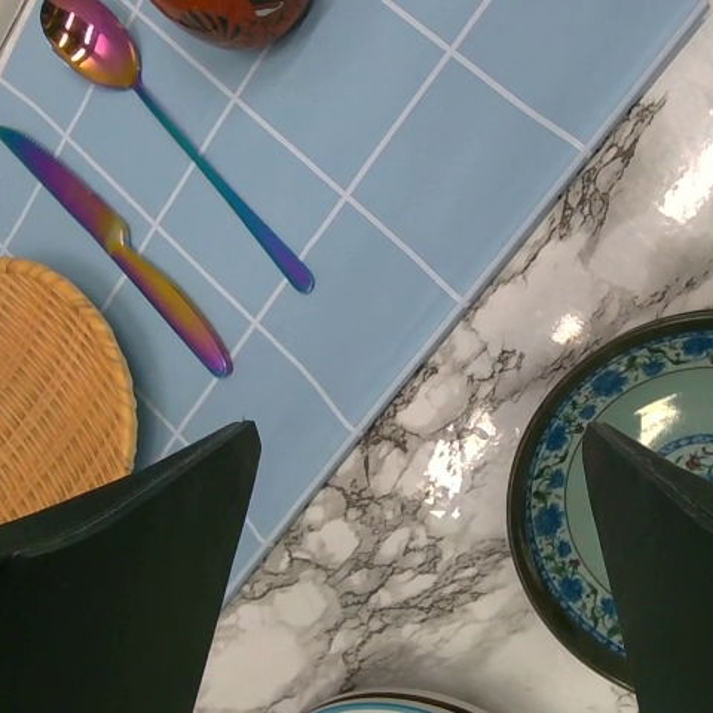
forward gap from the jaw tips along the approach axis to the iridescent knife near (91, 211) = 195 mm
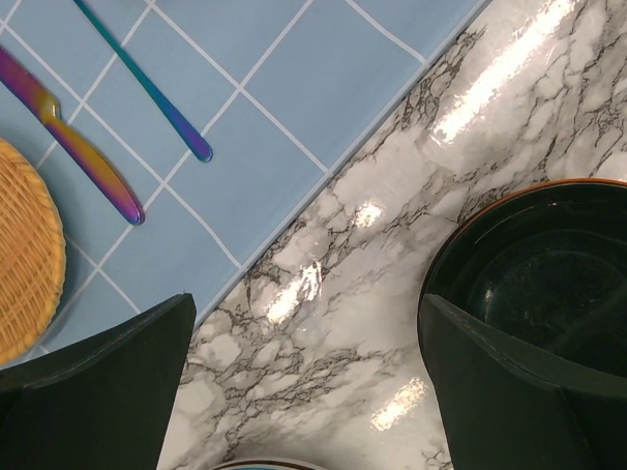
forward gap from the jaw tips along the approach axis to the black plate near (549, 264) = 53 mm
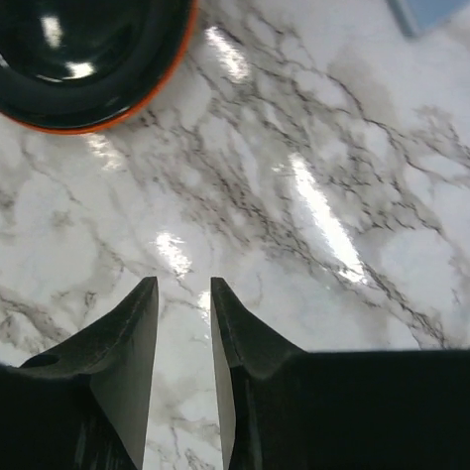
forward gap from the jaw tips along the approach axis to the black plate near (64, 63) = 139 mm
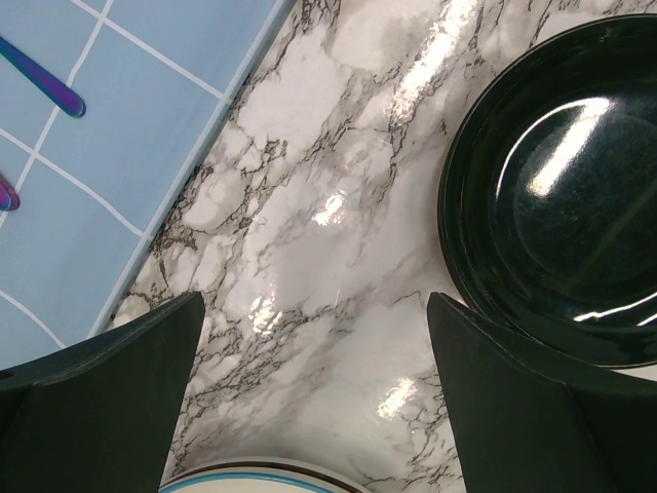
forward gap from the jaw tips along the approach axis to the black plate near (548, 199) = 58 mm
